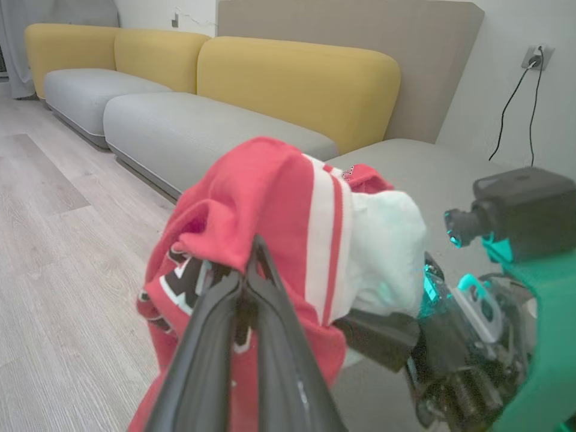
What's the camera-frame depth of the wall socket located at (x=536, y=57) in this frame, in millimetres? 1192 millimetres
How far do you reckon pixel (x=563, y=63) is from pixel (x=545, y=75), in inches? 2.6 inches
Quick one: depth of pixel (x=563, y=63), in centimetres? 115.3 centimetres
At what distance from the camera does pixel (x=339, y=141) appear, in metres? 1.304 metres
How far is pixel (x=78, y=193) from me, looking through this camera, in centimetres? 121.5 centimetres
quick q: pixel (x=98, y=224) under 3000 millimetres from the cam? yep
